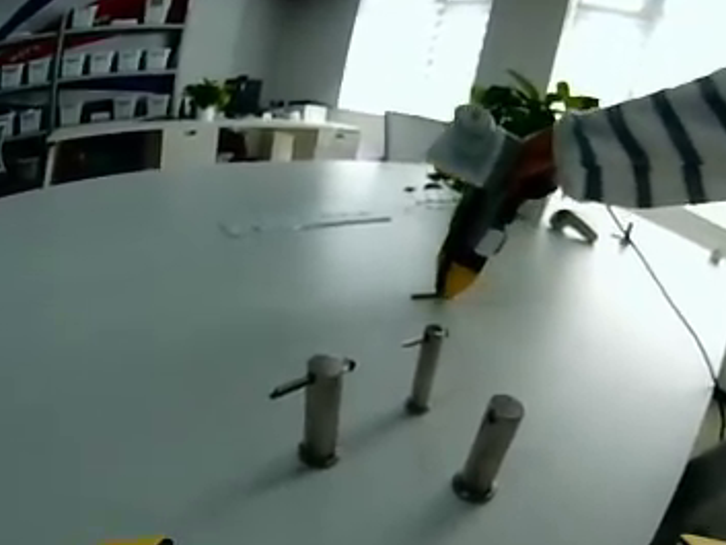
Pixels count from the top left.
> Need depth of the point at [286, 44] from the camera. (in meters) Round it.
That's 4.99 meters.
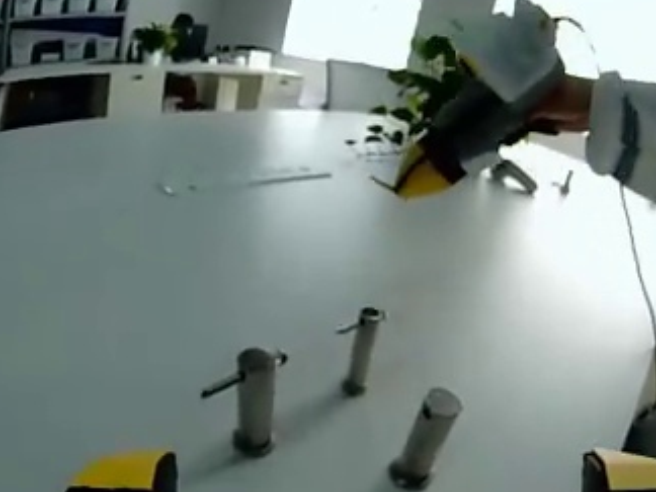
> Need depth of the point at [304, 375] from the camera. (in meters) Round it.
That's 0.29 meters.
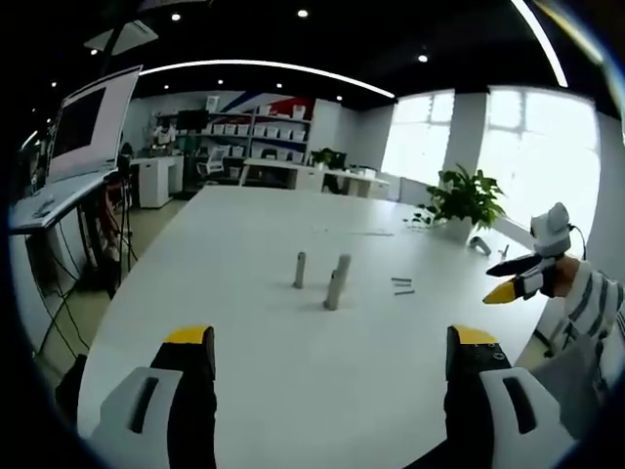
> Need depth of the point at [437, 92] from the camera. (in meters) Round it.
That's 2.55 meters.
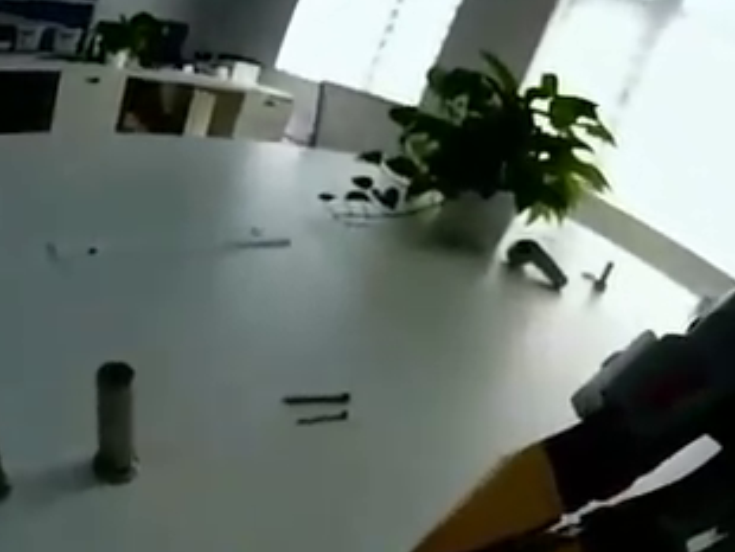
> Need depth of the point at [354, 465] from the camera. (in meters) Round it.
That's 0.31 meters.
